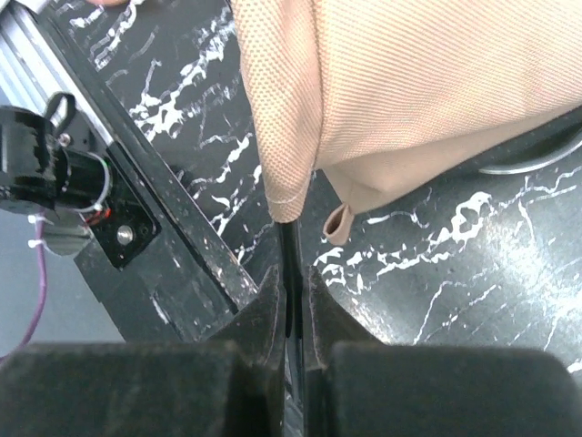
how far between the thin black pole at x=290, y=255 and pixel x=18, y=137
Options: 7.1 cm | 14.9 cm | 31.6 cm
31.6 cm
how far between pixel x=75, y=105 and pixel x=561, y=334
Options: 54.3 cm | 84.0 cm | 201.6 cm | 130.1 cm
54.3 cm
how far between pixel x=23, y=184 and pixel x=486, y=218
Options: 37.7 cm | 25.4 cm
37.7 cm
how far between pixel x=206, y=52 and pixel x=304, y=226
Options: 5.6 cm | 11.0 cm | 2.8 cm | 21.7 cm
21.7 cm
